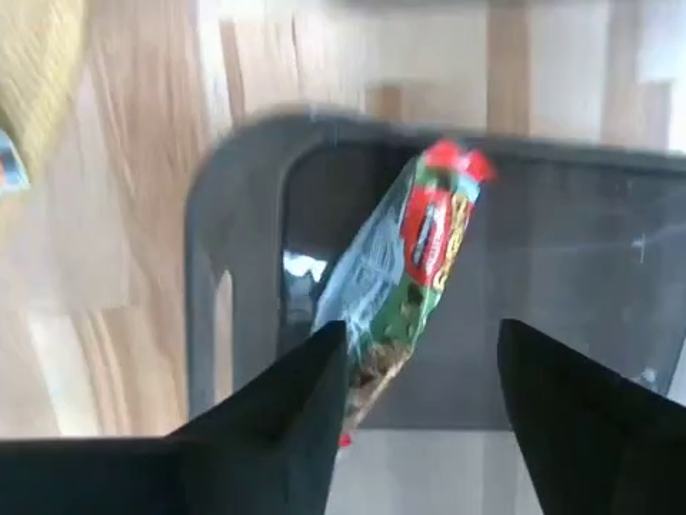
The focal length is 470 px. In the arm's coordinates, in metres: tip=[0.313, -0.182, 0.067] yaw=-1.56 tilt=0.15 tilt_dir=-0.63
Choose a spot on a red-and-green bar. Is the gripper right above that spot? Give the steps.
Red-and-green bar: at (408, 272)
Going straight down, the gripper lands at: (394, 285)
Offset right in the image ≈ 0.004 m
Offset up in the image ≈ 0.004 m
Image right, in the arm's axes = (cos(yaw), sin(yaw)) = (cos(-1.56), sin(-1.56)) = (0.011, -1.000)
Image up, in the arm's axes = (-sin(yaw), cos(yaw)) = (1.000, 0.011)
Move = offset right · image right + offset up · image up = 0.004 · (0.011, -1.000) + 0.004 · (1.000, 0.011) = (0.004, -0.004) m
Target = tip + move = (0.313, -0.182) + (0.004, -0.004) = (0.317, -0.186) m
Length of the move = √(0.004² + (-0.004)²) = 0.006 m
Lined up (within 0.02 m)? 0.006 < 0.02, so yes
